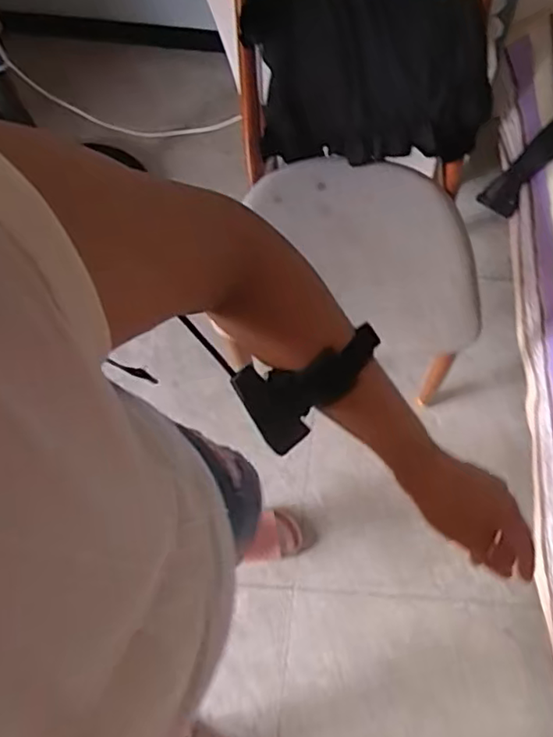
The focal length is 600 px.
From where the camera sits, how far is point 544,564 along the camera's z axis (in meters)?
1.14

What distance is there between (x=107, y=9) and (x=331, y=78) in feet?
3.69

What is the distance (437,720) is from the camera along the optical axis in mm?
1236

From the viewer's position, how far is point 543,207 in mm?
1239

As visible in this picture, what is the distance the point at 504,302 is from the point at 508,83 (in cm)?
58.8

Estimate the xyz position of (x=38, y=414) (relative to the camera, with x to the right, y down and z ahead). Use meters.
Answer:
(-0.084, 0.014, 0.239)

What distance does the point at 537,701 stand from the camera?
1.19 metres

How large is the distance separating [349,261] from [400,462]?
73.1cm

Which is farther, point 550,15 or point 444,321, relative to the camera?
point 550,15

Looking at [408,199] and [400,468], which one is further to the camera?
[408,199]

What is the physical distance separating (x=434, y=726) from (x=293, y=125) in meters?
1.19

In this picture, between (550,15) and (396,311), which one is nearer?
(396,311)

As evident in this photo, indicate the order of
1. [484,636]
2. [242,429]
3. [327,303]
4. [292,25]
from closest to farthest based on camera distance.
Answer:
[327,303], [292,25], [484,636], [242,429]

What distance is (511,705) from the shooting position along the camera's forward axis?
120.3cm

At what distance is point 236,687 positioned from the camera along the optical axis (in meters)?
1.30

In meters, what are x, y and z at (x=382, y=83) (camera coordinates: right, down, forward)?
(0.193, -0.524, 1.034)

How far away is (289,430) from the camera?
1.533 ft

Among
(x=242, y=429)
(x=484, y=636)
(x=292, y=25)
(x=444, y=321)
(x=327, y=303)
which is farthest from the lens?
(x=242, y=429)

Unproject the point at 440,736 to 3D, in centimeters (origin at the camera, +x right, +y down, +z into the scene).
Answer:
(32.1, 69.1, 122.4)

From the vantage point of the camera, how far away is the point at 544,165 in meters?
1.25

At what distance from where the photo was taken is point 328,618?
52.84 inches

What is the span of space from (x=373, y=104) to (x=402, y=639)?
3.536 ft

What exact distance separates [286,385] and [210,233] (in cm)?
13.5
